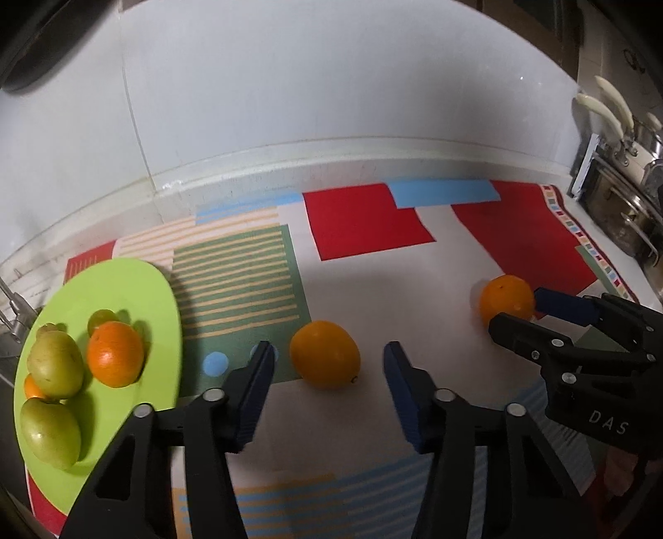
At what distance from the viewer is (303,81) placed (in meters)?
0.173

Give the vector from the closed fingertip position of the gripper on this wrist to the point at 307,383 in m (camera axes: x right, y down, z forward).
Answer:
(-0.011, 0.021, 0.001)

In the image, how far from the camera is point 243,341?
0.148m

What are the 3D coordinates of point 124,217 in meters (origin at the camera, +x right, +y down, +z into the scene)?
(-0.211, -0.067, 0.196)

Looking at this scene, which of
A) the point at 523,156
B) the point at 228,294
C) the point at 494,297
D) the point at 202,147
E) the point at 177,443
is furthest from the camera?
the point at 523,156

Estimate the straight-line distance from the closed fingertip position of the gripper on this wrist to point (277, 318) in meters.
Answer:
0.045

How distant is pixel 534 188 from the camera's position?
0.278 meters

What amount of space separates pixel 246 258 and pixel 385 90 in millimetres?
206

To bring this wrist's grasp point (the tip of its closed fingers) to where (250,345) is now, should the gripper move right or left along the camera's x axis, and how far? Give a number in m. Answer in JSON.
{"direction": "left", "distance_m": 0.047}

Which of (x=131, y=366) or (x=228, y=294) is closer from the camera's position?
(x=131, y=366)

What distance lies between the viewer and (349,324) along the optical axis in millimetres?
158

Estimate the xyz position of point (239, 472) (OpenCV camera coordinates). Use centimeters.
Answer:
(-4.5, 9.6, 9.6)

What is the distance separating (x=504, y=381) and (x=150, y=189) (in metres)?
0.340

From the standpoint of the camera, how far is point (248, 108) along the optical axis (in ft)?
0.587

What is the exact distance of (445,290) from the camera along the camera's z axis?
0.575 ft

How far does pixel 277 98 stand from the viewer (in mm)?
180

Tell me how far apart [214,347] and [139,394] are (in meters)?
0.059

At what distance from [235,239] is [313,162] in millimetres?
102

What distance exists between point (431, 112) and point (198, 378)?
32.1 centimetres

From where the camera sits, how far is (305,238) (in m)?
0.208

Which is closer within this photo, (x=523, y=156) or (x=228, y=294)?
(x=228, y=294)

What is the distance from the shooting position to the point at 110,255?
18.7 centimetres

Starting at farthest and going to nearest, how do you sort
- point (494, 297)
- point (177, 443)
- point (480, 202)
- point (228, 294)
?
point (480, 202)
point (228, 294)
point (494, 297)
point (177, 443)

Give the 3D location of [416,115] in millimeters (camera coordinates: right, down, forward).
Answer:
(94, -177, 219)

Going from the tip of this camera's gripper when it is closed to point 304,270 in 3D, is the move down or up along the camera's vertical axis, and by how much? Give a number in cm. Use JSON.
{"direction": "up", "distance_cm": 4.3}

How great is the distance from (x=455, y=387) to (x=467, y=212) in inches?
7.60

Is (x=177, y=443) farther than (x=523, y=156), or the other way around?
(x=523, y=156)
